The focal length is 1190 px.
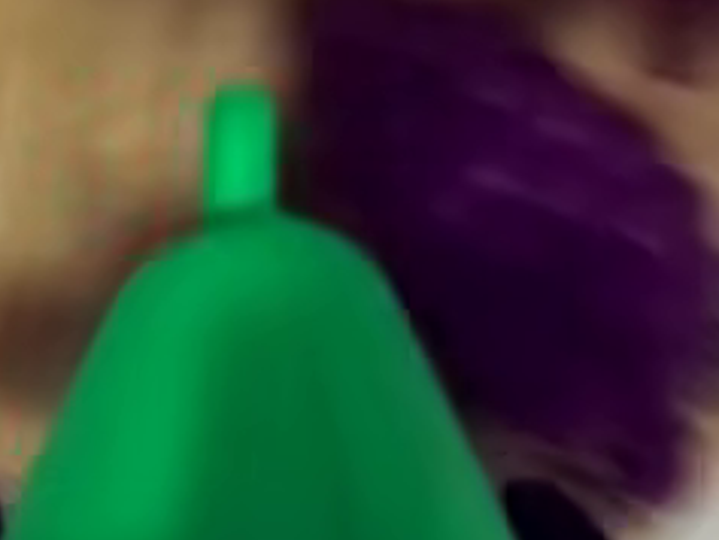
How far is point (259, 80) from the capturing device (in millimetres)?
254

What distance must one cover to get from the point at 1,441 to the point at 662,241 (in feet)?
0.48

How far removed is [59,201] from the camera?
253mm

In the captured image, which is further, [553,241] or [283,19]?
[283,19]

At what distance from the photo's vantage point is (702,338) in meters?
0.22

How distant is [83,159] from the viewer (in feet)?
0.83

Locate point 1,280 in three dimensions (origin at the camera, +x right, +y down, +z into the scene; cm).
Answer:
(-7.9, 0.2, 25.3)

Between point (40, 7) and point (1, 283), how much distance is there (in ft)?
0.20

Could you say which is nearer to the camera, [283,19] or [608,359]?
[608,359]

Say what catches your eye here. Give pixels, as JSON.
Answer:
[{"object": "pear", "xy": [262, 511]}]

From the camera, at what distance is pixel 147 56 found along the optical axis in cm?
25.2

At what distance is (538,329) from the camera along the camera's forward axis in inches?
8.63

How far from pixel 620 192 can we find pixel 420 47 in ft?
0.15

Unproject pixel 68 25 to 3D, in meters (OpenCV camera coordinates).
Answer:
(-0.064, -0.054, 0.250)

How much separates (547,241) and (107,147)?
0.10 m

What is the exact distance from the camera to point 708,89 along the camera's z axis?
0.26 meters

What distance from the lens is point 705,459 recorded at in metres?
0.26
